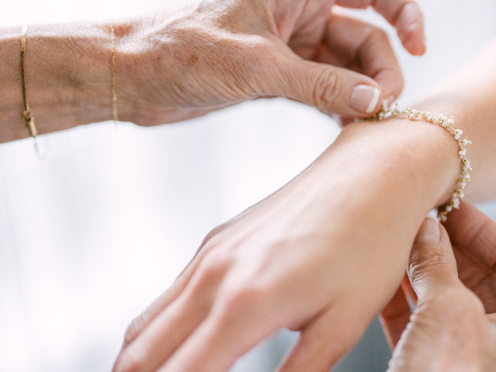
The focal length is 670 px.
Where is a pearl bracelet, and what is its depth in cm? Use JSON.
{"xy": [451, 132], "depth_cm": 32.8}
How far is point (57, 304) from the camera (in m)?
0.436
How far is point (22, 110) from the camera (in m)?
0.345
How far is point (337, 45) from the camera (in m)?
0.400
